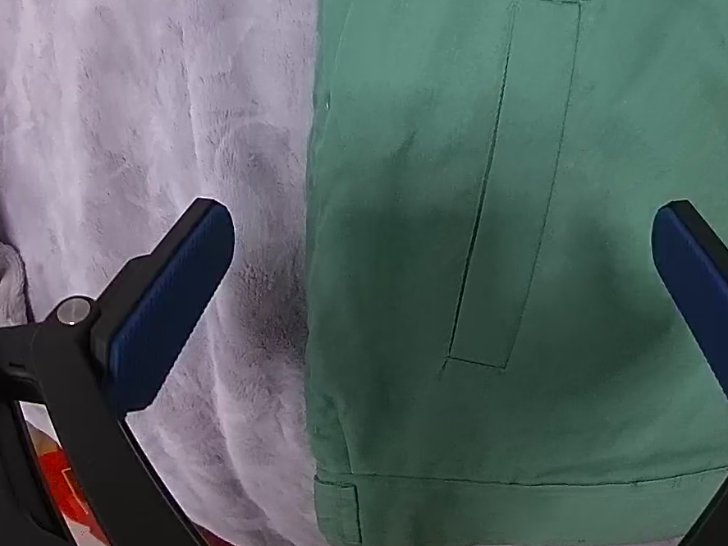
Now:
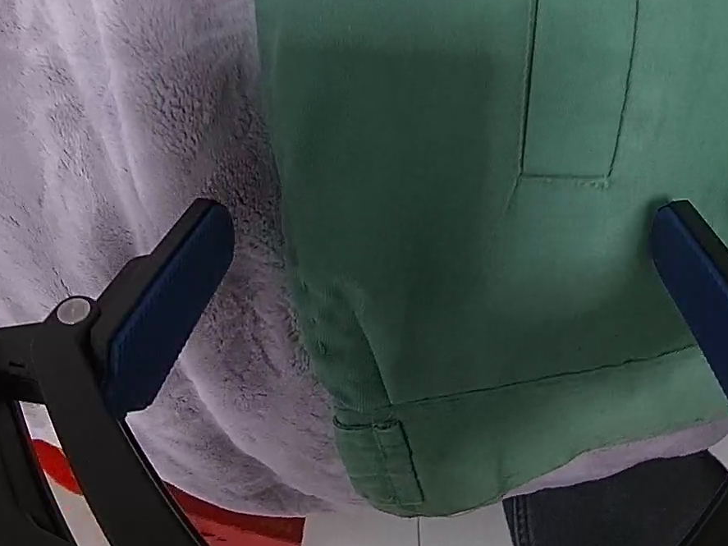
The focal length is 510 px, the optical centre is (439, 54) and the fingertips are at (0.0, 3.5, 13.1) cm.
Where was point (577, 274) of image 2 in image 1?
[488, 424]
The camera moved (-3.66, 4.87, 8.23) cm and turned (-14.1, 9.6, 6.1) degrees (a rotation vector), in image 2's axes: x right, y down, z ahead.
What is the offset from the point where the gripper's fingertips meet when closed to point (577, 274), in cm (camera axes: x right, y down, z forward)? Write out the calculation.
In image 1: (488, 424)
Lens distortion: too large to triangulate
Estimated depth ≈ 13.4 cm
Right of the camera ≈ 4.0 cm
Down from the camera ≈ 6.4 cm
Offset = (right, down, depth) − fingertips = (4.0, 6.4, 13.4) − (0.0, 3.5, 13.1) = (4.0, 2.9, 0.3) cm
Between the fingers? no
